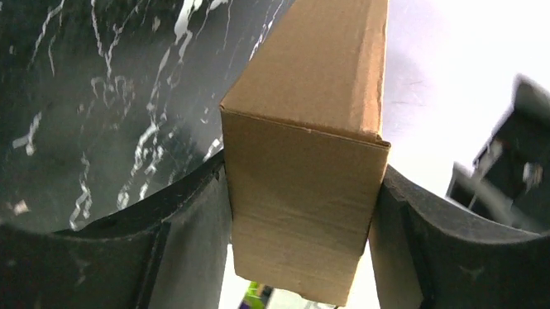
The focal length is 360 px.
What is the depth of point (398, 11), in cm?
67.5
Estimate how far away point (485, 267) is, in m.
0.049
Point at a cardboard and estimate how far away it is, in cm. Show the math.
Position in the image: (306, 148)
Endpoints: (223, 137), (380, 138)
Size in the image = sqrt((380 - 223)**2 + (138 - 137)**2) = 157 px
True size ~ 4.8 cm
Depth = focal length * true size / size in the image = 360 * 4.8 / 157 = 11.0 cm
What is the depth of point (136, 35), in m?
0.143
